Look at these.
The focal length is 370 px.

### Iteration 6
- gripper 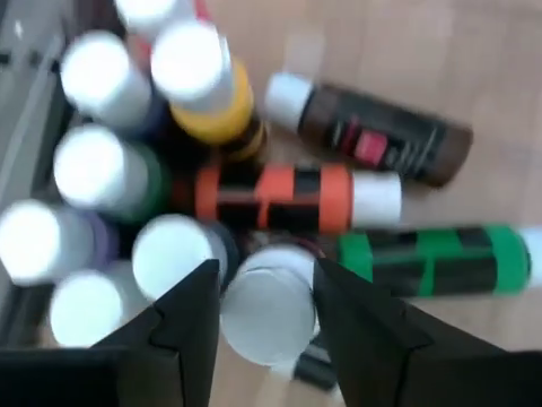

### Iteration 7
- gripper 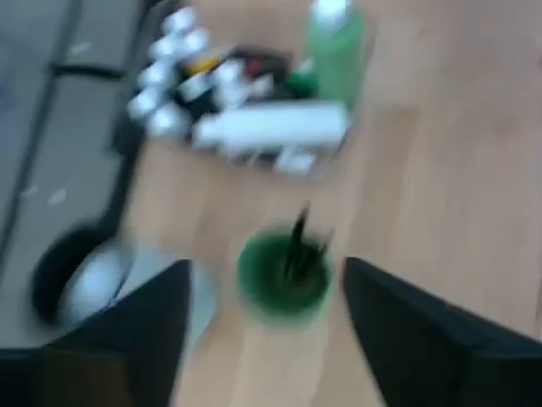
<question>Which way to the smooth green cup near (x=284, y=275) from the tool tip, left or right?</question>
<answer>Right</answer>
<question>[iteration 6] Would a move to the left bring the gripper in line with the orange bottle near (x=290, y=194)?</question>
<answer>No</answer>
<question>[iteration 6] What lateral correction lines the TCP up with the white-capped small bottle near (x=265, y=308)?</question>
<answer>Left 0.1 centimetres</answer>
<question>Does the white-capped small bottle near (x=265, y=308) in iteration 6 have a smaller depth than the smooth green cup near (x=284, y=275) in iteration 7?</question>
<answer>Yes</answer>
